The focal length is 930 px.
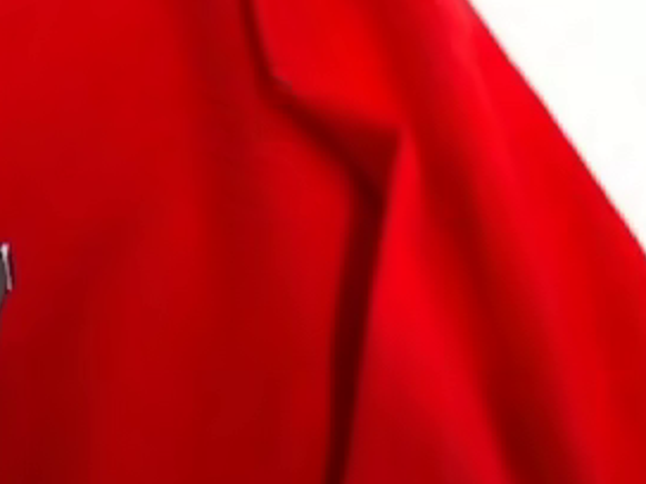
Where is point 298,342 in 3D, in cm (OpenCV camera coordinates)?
(-0.4, 1.5, 14.2)

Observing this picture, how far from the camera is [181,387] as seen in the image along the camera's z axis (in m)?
0.136

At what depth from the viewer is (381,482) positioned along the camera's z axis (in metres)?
0.129

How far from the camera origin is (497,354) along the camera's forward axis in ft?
0.465

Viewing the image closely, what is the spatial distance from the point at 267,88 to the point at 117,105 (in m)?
0.027

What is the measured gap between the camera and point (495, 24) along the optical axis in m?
0.185

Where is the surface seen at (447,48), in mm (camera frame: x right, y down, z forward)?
(23, -36, 171)

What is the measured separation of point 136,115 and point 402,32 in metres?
0.052

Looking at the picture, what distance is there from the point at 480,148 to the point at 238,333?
0.172 ft

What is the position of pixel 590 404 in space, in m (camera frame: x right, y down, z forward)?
(0.038, 0.023, 0.138)

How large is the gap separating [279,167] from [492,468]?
0.060m

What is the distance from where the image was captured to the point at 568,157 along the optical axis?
165mm

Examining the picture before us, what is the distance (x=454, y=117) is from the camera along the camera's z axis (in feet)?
0.535

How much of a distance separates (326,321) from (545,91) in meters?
0.066

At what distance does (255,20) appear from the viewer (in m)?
0.174

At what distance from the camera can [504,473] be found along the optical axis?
0.432ft

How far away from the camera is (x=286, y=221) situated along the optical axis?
6.01 inches
